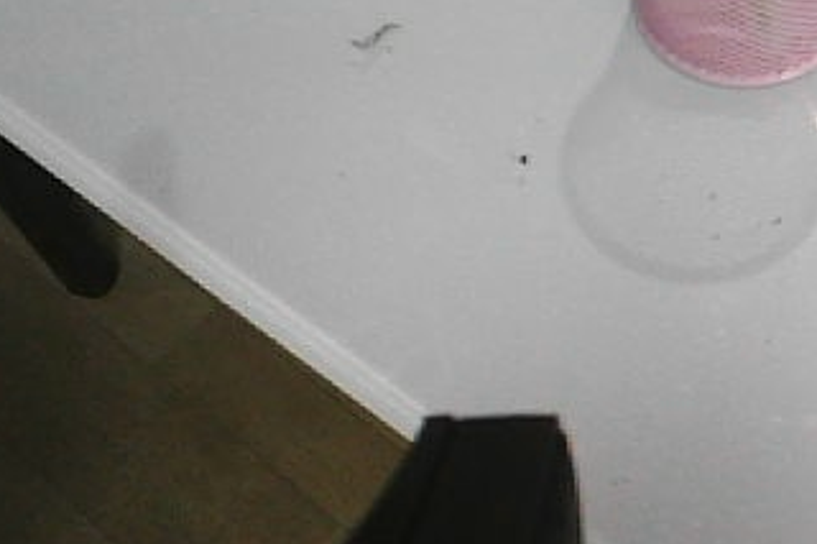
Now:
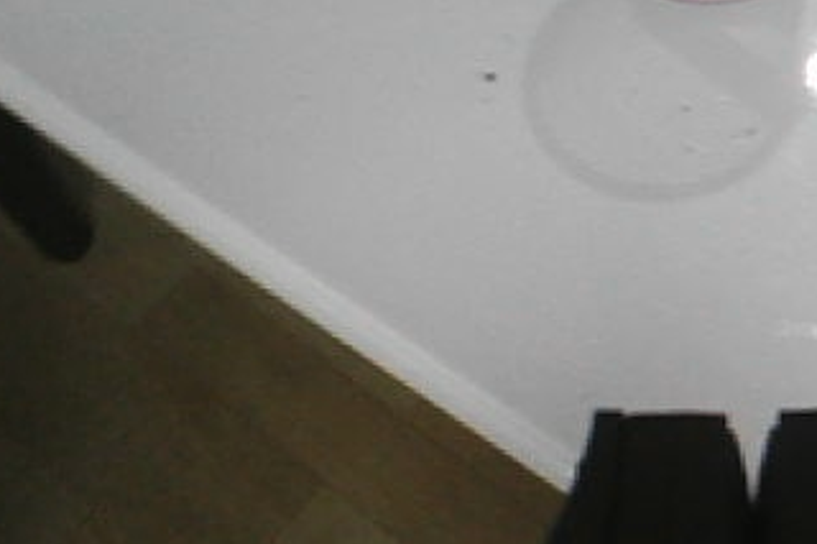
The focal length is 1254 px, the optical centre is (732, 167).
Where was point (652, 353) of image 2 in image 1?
[677, 436]
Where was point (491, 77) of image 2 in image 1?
[525, 159]
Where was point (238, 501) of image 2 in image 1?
[253, 539]
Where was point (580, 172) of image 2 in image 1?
[611, 254]
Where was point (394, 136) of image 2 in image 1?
[432, 215]
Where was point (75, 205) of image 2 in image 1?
[102, 241]
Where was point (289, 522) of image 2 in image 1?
out of view
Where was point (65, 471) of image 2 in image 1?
[83, 504]
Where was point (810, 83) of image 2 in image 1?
out of view
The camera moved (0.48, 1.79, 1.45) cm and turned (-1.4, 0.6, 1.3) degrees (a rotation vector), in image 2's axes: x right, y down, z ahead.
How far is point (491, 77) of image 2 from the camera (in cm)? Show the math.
Same point in image 1: (525, 159)
Lens distortion: small
Corrected for the turn = (525, 159) rotated by (1.4, -0.6, -1.3) degrees = (511, 133)
Disparity in y = 133 - 77 = 56 px
Pixels from centre = 133 - 167 = -34 px
Depth = (focal length × move down - pixels from centre × move ahead) / disparity = (1254 × 1.79 - (-34) × 1.45) / 56 = (2244.66 - (-49.3)) / 56 = 2293.96 / 56 = 41.0 cm
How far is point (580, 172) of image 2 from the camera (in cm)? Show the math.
Same point in image 1: (611, 254)
Lens distortion: small
Corrected for the turn = (611, 254) rotated by (1.4, -0.6, -1.3) degrees = (600, 226)
Disparity in y = 226 - 172 = 54 px
Pixels from centre = 226 - 167 = 59 px
Depth = (focal length × move down - pixels from centre × move ahead) / disparity = (1254 × 1.79 - 59 × 1.45) / 54 = (2244.66 - 85.55) / 54 = 2159.11 / 54 = 40.0 cm
